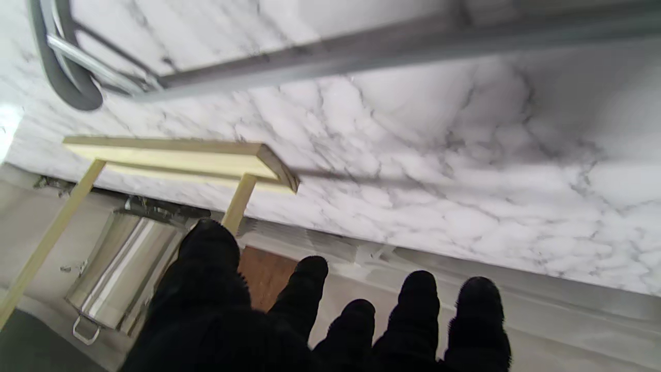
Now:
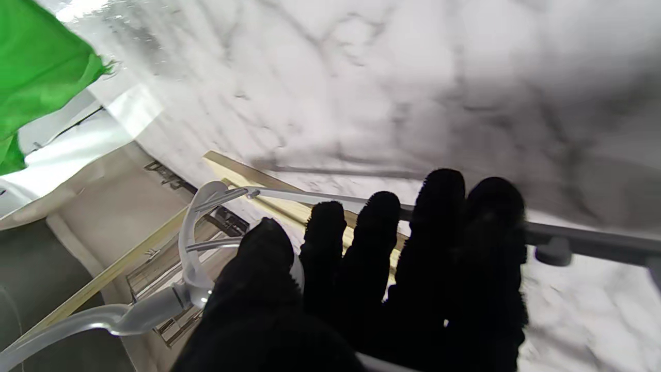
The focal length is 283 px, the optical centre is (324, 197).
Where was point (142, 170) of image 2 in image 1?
[32, 191]
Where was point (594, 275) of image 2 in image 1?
[352, 108]
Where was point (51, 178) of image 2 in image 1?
out of view
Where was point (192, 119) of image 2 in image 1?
[22, 107]
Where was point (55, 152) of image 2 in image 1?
out of view
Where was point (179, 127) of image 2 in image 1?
[23, 124]
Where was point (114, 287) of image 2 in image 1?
[53, 310]
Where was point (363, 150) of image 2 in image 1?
[152, 69]
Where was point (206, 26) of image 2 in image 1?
out of view
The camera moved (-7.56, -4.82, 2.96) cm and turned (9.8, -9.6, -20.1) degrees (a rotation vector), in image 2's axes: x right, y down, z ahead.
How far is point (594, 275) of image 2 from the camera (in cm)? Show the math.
Match in image 1: (352, 108)
Lens distortion: small
With the camera's turn undone = (352, 108) rotated by (-9.8, 9.6, 20.1) degrees = (420, 179)
Shift in x = 420 − 594 = -174 px
Pixels from centre = 420 − 324 = 96 px
Depth = (focal length × move right − pixels from centre × move ahead) ÷ shift = (283 × (-7.56) − 96 × 2.96) ÷ (-174) = (-2139.48 − 284.16) ÷ (-174) = -2423.64 ÷ (-174) = 13.9 cm
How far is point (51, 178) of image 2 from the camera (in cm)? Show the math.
Match in image 1: out of view, so can't triangulate
Depth by eye ≈ 281.3 cm
